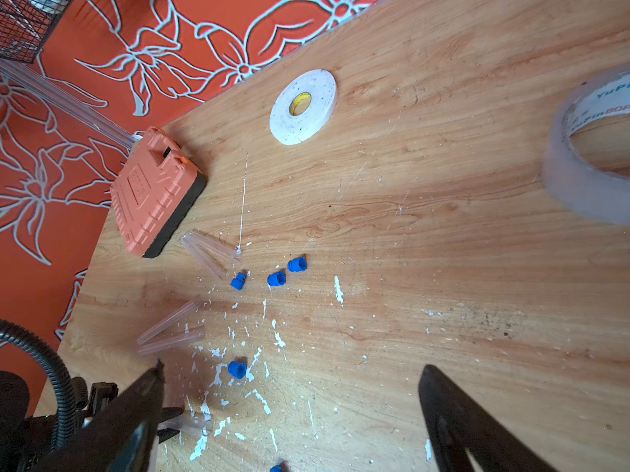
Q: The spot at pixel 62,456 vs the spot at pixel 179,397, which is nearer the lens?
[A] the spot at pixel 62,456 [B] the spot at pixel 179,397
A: A
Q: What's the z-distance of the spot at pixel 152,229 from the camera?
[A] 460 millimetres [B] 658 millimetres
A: A
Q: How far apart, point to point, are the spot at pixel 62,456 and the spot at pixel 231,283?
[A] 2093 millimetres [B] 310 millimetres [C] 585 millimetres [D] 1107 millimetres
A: B
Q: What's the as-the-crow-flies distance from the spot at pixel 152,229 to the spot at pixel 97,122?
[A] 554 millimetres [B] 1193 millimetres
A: A
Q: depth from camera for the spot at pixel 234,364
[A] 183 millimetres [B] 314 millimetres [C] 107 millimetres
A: B
